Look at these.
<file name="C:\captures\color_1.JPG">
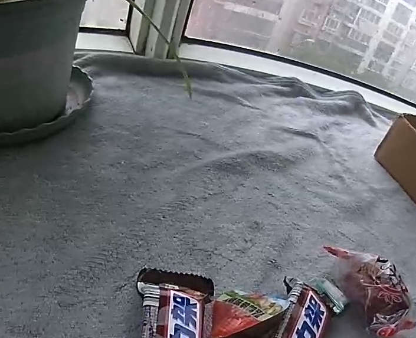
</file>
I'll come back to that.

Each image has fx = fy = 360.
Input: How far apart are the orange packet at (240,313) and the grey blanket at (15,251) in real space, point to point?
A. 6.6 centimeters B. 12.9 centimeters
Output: B
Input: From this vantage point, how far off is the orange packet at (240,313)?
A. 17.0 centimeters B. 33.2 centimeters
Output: A
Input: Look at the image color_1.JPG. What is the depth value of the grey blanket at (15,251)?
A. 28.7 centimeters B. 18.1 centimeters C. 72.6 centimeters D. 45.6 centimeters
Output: B
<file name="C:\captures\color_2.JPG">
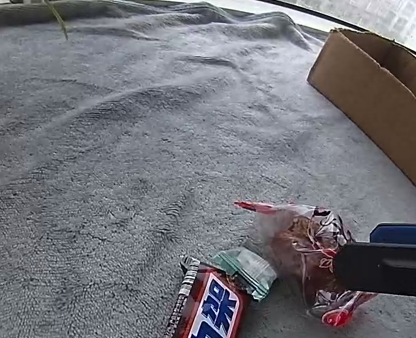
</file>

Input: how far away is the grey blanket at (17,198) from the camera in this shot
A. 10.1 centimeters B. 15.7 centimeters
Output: B
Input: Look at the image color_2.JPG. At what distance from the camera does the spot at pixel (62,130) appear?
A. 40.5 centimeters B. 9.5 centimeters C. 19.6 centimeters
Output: C
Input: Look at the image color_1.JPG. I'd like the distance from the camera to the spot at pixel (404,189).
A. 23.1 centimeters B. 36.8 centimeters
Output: B
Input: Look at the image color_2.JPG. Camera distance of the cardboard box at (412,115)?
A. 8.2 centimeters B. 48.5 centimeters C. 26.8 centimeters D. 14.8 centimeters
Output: C
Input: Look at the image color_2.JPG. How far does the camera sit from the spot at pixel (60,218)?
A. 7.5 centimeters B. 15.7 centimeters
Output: B
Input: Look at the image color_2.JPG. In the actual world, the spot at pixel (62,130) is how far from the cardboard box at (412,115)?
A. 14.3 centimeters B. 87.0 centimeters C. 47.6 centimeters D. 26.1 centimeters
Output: D
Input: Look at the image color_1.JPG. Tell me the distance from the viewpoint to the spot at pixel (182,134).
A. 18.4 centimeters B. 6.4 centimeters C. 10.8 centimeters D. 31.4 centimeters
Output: D
